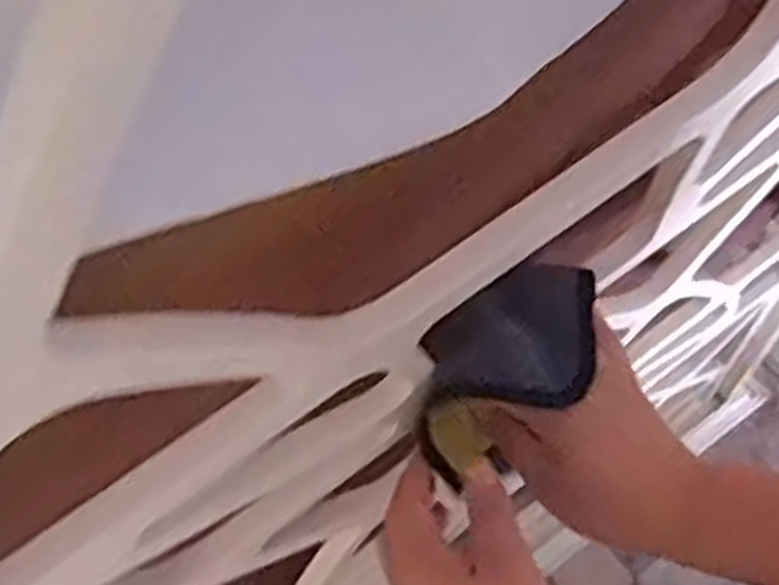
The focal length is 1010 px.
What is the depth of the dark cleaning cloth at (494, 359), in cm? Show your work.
Edges: (418, 446), (595, 275)
Actual size ≈ 12.6 cm
Size in the image = √((595 - 418)² + (446 - 275)²) = 246 px
Depth = focal length × actual size / size in the image = 1010 × 12.6 / 246 = 51.7 cm
